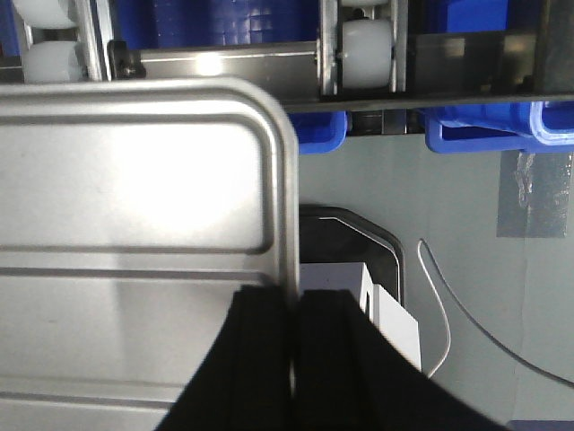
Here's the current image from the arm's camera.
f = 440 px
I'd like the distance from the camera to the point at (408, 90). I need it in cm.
23.2 centimeters.
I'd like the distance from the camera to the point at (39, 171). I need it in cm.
13.4 centimeters.
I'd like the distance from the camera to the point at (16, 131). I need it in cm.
13.3 centimeters.
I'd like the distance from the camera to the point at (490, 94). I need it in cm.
21.0 centimeters.
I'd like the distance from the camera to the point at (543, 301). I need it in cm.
97.7 centimeters.
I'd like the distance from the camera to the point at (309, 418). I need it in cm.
7.4 centimeters.
